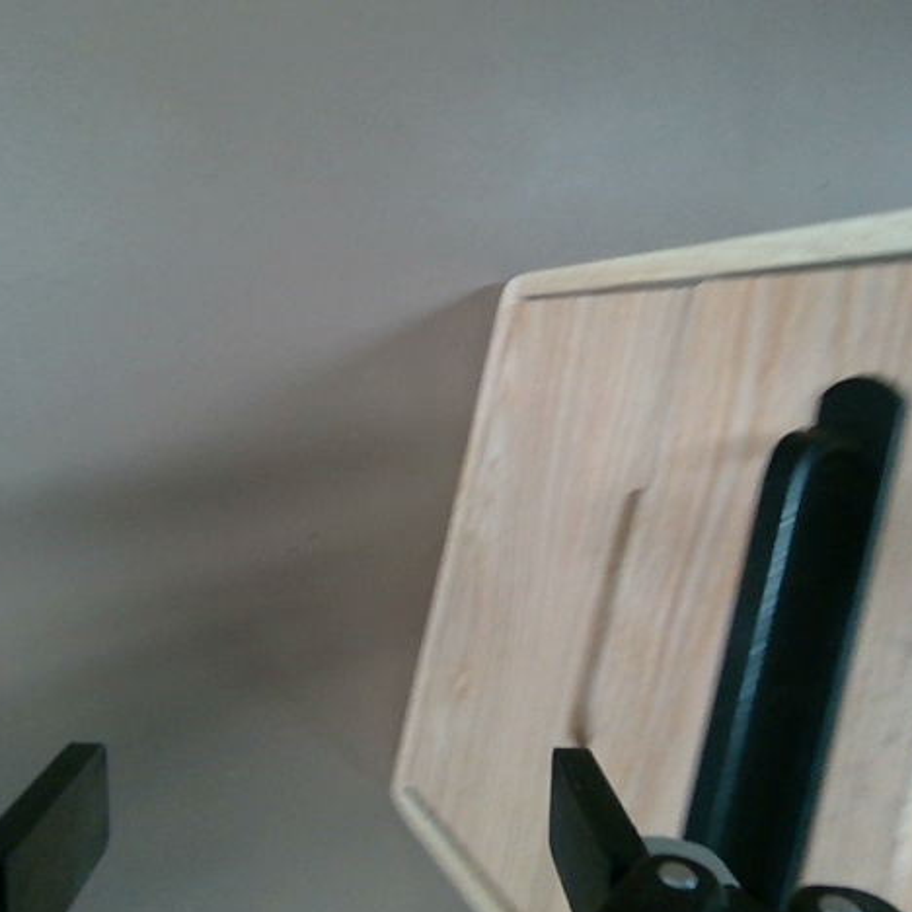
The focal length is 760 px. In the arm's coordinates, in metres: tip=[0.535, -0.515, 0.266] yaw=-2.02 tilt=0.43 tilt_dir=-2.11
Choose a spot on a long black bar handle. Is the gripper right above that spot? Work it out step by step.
Long black bar handle: pixel (827, 482)
Where the gripper would land: (146, 488)
Gap right in the picture ≈ 0.165 m
Gap up in the picture ≈ 0.036 m
Picture right, in the arm's axes = (cos(yaw), sin(yaw)) = (cos(-2.02), sin(-2.02)) = (-0.434, -0.901)
Picture up, in the arm's axes = (-sin(yaw), cos(yaw)) = (0.901, -0.434)
Move = gap right * picture right + gap up * picture up = 0.165 * (-0.434, -0.901) + 0.036 * (0.901, -0.434) = (-0.039, -0.164) m
New position = tip + move = (0.535, -0.515) + (-0.039, -0.164) = (0.496, -0.679) m
Distance to move = sqrt((-0.039)^2 + (-0.164)^2) = 0.169 m
Lined up (within 0.02 m)? 0.169 >= 0.02, so no
